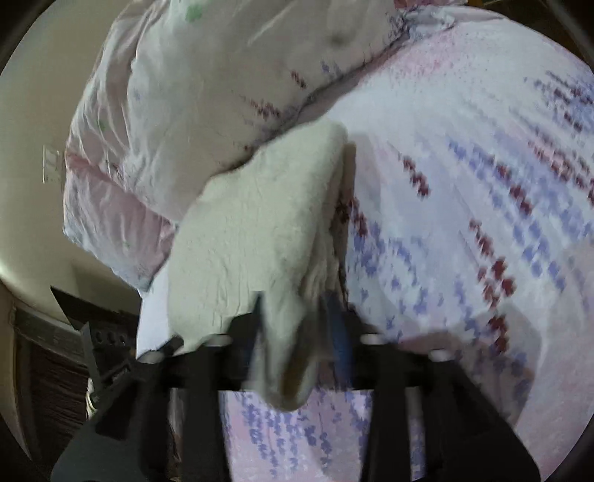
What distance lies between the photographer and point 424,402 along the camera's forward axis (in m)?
0.05

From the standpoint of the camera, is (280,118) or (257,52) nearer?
(257,52)

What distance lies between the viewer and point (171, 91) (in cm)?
18.9

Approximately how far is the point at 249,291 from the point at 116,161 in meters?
0.38

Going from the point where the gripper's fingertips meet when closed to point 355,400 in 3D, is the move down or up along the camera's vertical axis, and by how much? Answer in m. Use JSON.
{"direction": "down", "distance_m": 0.057}

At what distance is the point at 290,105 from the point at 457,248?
0.824 ft

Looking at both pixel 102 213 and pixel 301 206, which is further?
pixel 102 213

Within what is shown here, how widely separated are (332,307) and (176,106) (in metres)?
0.27

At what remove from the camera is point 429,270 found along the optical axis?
108 millimetres

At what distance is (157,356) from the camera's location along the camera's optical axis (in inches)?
2.65

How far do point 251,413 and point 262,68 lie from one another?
0.34 metres

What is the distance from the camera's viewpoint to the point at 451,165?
0.374 feet

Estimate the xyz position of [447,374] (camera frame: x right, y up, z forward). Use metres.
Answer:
(0.052, -0.046, 0.055)

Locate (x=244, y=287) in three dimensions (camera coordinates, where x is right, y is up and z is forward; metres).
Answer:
(-0.033, -0.030, 0.144)

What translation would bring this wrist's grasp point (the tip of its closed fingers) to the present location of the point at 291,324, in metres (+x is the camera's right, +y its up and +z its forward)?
(-0.003, -0.004, -0.023)

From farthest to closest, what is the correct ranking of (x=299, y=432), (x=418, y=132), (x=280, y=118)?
(x=280, y=118)
(x=418, y=132)
(x=299, y=432)

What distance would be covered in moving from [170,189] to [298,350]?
0.33m

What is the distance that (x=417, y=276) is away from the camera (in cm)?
11.2

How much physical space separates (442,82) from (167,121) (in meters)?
0.30

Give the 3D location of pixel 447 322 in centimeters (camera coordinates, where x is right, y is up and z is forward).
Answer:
(7.7, -4.0, 9.0)

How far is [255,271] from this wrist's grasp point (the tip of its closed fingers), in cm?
3.5

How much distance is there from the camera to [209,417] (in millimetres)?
44

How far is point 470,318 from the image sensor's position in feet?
0.27

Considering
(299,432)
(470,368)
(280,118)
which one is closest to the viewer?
(470,368)

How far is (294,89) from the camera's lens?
22.9cm

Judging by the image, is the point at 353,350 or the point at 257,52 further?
the point at 257,52

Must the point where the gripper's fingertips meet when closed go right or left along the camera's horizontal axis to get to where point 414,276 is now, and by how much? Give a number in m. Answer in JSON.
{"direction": "right", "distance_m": 0.065}
